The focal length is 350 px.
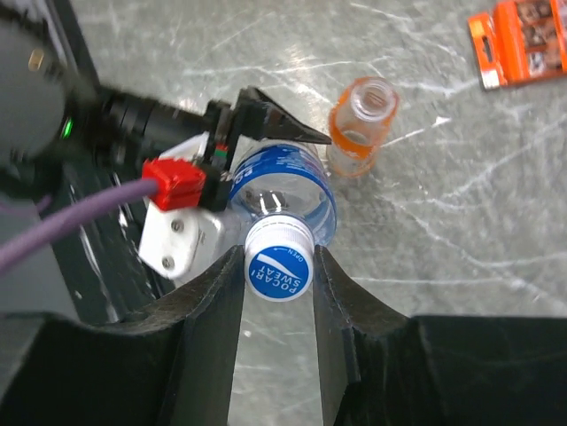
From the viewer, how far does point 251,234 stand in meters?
0.146

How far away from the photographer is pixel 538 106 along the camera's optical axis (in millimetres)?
446

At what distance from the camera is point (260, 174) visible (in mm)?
179

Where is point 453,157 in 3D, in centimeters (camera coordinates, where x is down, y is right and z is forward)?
(-7.0, 21.4, 45.5)

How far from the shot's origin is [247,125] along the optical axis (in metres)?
0.190

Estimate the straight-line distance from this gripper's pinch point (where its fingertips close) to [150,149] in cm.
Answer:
11.1

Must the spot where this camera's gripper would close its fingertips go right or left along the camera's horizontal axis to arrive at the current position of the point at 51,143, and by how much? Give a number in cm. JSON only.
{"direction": "left", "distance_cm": 10.4}

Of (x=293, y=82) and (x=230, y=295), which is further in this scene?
(x=293, y=82)

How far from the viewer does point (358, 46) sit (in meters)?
0.464

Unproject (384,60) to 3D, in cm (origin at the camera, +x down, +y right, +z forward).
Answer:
(-20.0, 12.6, 46.1)

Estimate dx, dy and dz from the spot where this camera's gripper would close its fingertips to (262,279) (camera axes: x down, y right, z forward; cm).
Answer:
(0.2, -0.3, -4.6)

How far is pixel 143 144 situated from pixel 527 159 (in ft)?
1.525

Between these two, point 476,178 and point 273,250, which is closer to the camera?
point 273,250

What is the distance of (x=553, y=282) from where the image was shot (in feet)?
1.464

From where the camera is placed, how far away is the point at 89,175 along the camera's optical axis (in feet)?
1.618

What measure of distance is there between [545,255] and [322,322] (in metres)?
0.530

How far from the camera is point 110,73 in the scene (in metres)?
0.493

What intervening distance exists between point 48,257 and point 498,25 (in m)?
0.684

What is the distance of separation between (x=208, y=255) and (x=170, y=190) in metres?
0.040

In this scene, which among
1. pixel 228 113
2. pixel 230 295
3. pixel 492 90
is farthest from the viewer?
pixel 492 90

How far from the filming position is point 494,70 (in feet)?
1.436

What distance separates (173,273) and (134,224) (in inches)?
14.48

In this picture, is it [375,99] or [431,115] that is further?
[431,115]

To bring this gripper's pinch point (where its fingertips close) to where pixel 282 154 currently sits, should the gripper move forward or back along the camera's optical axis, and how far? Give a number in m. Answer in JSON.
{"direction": "forward", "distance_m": 0.048}

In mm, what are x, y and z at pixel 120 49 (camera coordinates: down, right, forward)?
(-230, -242, 491)

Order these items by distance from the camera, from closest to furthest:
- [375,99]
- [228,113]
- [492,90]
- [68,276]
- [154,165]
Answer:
1. [154,165]
2. [228,113]
3. [375,99]
4. [492,90]
5. [68,276]

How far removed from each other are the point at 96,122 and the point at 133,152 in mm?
24
